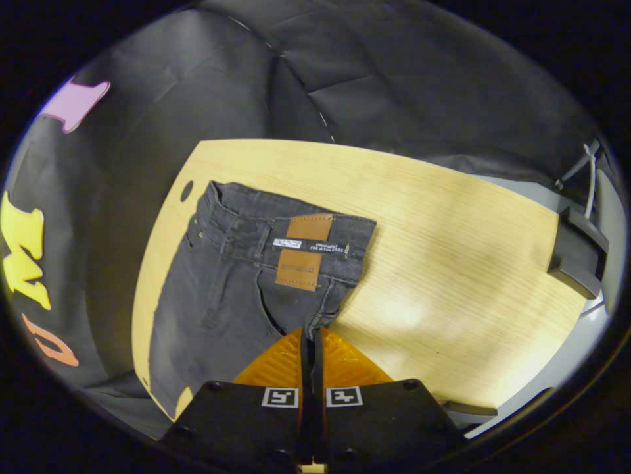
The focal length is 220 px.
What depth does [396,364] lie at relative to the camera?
0.121 meters

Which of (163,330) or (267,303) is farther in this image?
(163,330)

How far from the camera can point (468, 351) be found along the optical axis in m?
0.097

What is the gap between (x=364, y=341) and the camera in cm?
13.9

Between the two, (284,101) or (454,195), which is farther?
(284,101)

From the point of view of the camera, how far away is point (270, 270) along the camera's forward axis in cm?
19.8

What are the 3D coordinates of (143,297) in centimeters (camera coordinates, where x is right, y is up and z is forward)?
(-49.2, -19.4, 42.8)

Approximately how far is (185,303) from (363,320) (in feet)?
0.927

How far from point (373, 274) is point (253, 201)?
169mm

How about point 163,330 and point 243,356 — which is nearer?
point 243,356

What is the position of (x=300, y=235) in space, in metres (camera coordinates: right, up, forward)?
(-0.014, 0.002, 0.189)

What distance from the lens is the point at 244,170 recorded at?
0.284 metres

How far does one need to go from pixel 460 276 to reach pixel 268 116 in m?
0.668

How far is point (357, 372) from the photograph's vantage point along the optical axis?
80 millimetres

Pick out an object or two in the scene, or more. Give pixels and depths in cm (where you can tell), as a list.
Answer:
- light wooden table [447, 249]: 12.8 cm
- black box [576, 254]

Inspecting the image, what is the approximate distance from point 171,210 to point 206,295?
1.047 ft

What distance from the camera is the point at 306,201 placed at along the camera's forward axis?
8.05 inches

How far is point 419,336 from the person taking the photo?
0.121 metres
